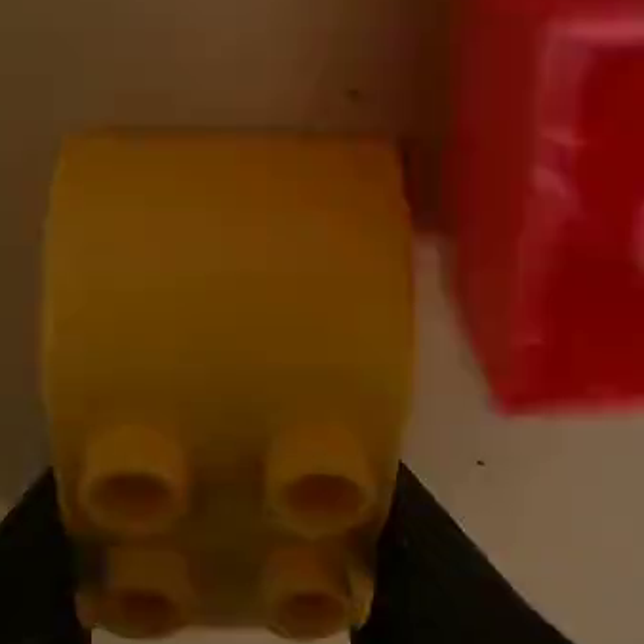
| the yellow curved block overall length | 5 centimeters |
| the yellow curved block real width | 3 centimeters |
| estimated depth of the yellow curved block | 6 centimeters |
